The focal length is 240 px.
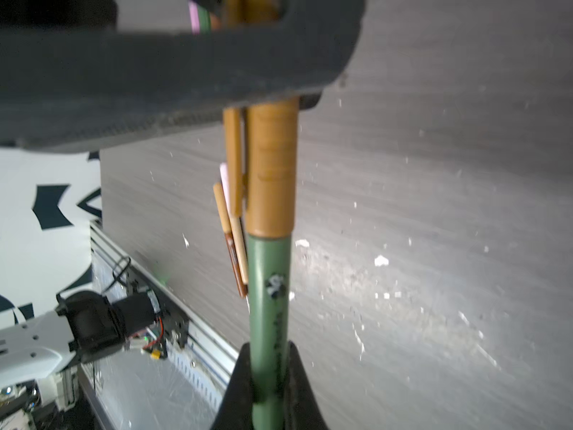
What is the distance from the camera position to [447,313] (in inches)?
7.52

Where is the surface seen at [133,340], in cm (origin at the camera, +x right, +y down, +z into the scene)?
(-26.1, 19.9, 39.1)

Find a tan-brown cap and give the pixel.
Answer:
(270, 167)

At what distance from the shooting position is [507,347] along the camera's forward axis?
174mm

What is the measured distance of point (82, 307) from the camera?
1.121 ft

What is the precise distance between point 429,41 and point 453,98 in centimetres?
4.2

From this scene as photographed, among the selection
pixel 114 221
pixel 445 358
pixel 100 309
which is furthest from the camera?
pixel 114 221

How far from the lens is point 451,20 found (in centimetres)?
16.9

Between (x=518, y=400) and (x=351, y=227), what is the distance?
0.155m

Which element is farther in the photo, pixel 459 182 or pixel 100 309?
pixel 100 309

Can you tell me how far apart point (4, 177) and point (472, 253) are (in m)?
0.742

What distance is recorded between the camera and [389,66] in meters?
0.192

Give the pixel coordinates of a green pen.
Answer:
(268, 297)

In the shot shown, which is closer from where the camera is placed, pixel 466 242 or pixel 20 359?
pixel 466 242

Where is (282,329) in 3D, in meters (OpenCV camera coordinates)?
(-0.001, 0.032, 0.072)

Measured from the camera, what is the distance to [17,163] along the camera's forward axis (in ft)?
1.470

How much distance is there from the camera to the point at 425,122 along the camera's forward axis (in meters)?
0.184

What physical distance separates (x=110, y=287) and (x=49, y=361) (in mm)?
302

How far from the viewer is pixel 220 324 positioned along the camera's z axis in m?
0.348
